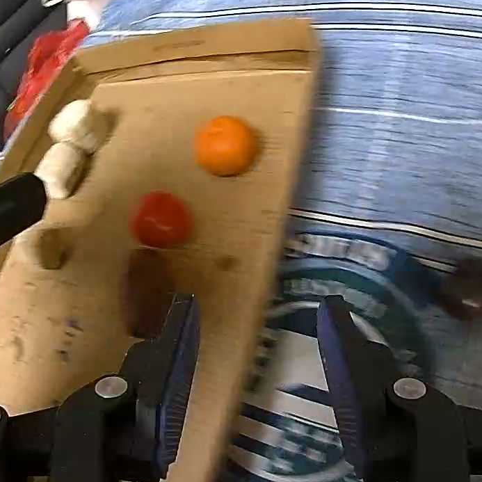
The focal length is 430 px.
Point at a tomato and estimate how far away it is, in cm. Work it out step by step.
Pixel: (163, 221)
Edges: (137, 209), (188, 234)
Span in the image = √((188 - 137)² + (234 - 209)²) = 57 px
Actual span ≈ 2.9 cm
Distance = focal length · actual span / span in the image = 430 · 2.9 / 57 = 21.9 cm
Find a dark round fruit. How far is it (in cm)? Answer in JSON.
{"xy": [468, 291], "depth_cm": 15.6}
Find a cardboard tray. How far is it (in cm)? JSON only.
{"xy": [54, 331], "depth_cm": 21.9}
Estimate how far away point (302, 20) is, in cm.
23.6
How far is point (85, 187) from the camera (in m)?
0.27
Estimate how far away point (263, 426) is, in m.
0.17
